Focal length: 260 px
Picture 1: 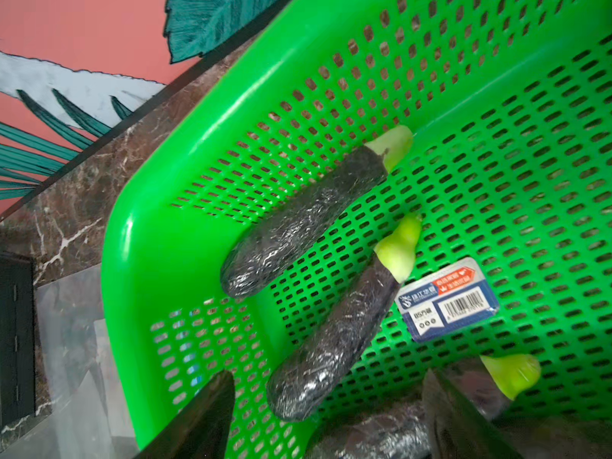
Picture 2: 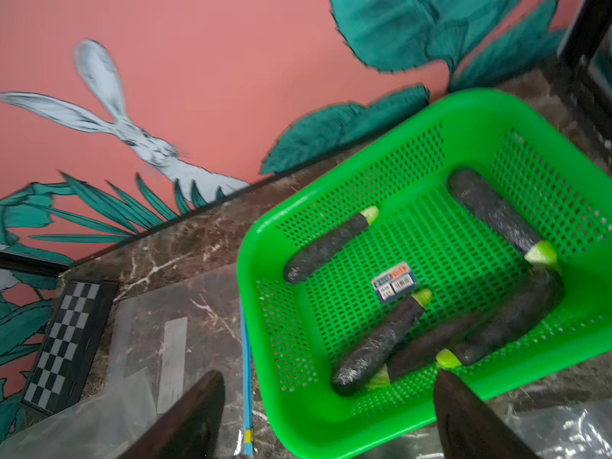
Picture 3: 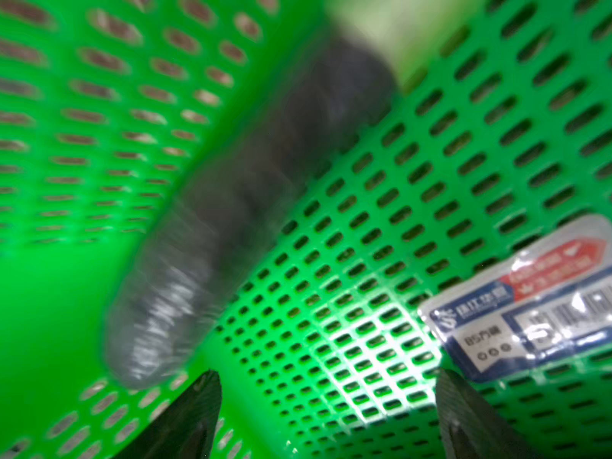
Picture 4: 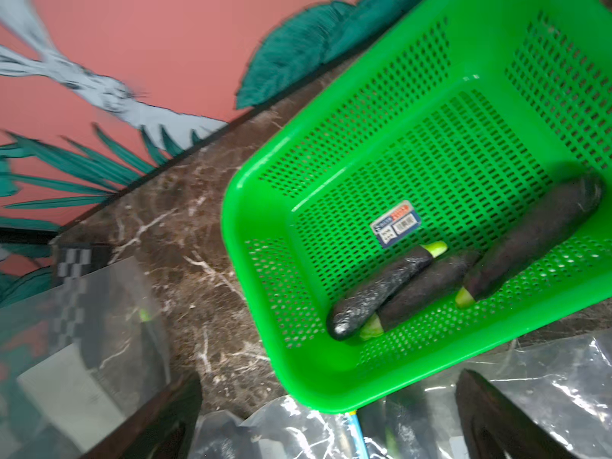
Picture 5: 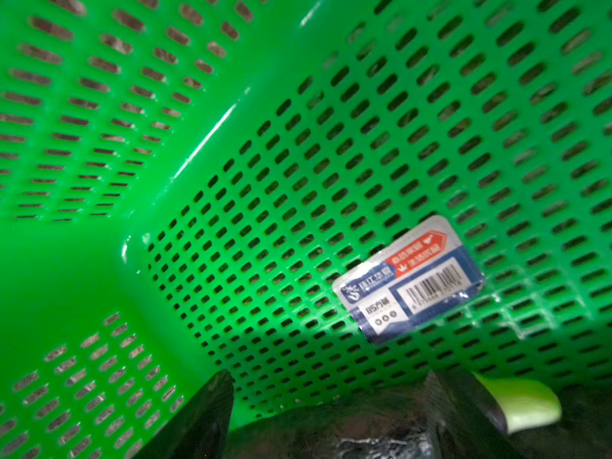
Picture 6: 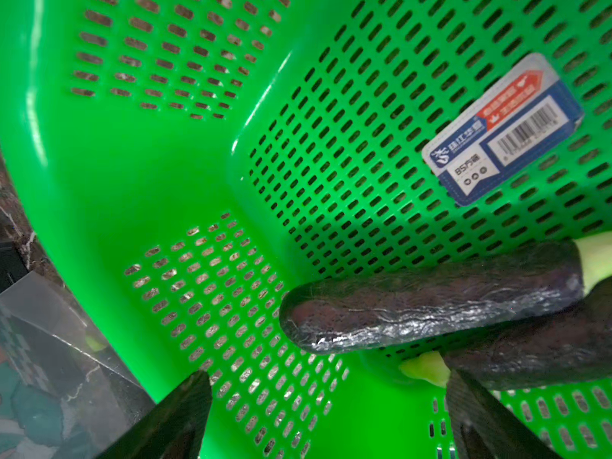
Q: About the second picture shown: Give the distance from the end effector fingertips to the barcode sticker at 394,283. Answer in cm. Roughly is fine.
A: 27 cm
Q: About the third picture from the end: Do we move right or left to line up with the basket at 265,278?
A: left
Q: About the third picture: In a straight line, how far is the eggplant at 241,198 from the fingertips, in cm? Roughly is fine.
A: 7 cm
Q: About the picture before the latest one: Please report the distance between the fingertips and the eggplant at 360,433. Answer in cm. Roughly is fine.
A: 3 cm
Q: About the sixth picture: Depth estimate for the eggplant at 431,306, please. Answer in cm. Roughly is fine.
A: 12 cm
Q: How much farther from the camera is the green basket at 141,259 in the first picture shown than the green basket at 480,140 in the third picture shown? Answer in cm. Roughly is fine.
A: 8 cm
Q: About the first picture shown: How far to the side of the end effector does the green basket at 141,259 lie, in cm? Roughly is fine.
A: left 11 cm
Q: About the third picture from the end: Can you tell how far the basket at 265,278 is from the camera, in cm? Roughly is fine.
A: 30 cm
